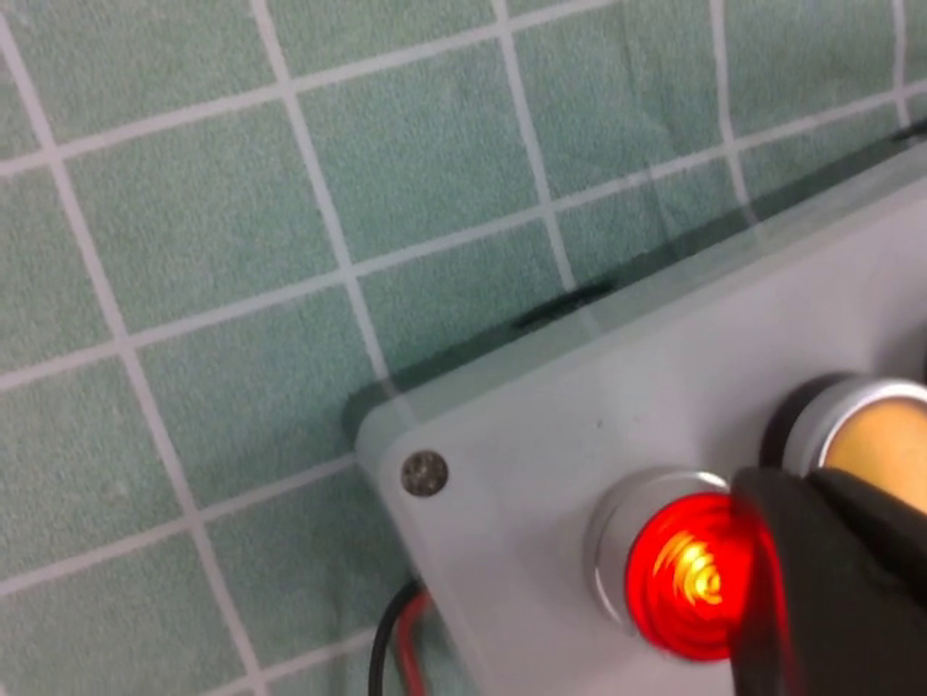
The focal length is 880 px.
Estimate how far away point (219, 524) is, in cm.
18.0
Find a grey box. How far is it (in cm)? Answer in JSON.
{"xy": [580, 421], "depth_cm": 12.5}
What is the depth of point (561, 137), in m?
0.185
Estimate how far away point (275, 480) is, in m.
0.181
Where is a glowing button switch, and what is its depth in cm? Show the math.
Position in the image: (687, 576)
Edges: (673, 652), (704, 493)
Apparent size = sqrt((704 - 673)^2 + (652 - 493)^2) = 162 px
Actual size ≈ 2.1 cm
Depth = focal length * actual size / apparent size = 880 * 2.1 / 162 = 11.4 cm
